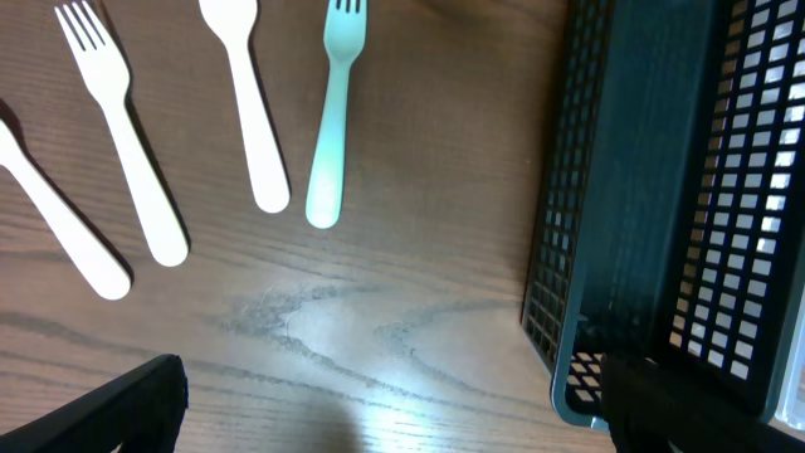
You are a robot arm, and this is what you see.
In this photo, the way the white spoon seen at (98, 266) must go, left or right, to reach the black basket seen at (667, 278) is right.
The fork seen at (98, 58), compared to the black basket seen at (667, 278), appears on the left side in the image.
The vertical direction in the picture that takes the fork seen at (98, 58) to the white spoon seen at (98, 266) is down.
The answer for where the fork seen at (98, 58) is vertically in the image relative to the black basket seen at (667, 278) is up.
